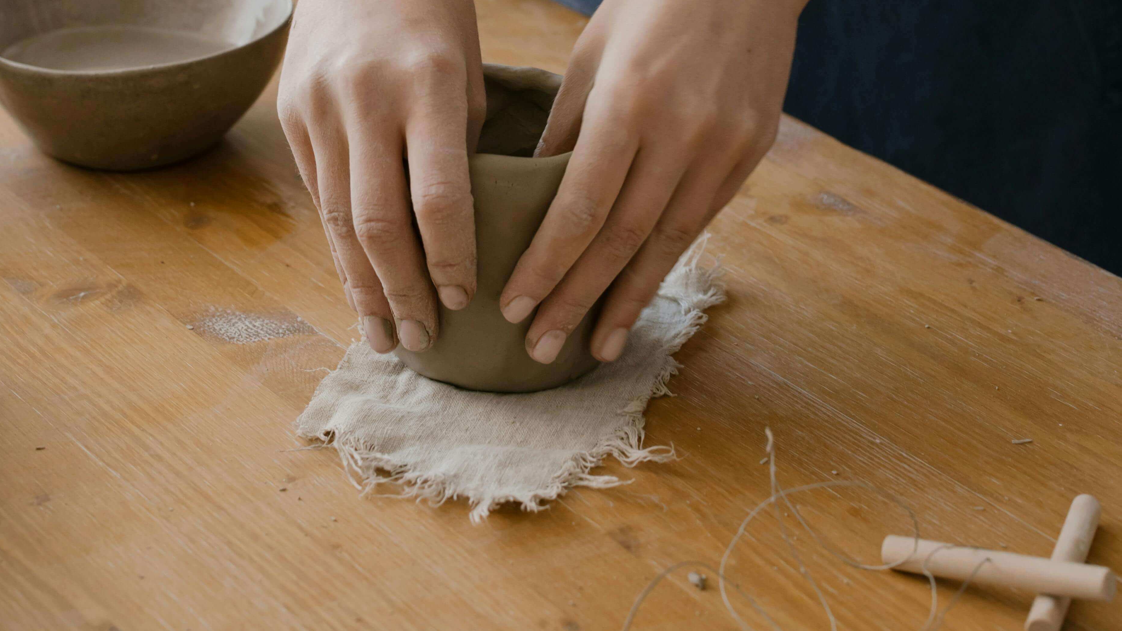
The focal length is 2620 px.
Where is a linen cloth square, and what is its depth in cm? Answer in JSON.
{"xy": [509, 425], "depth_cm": 104.3}
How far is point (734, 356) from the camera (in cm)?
109.4
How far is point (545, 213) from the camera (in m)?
1.028
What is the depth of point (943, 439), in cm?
103.9
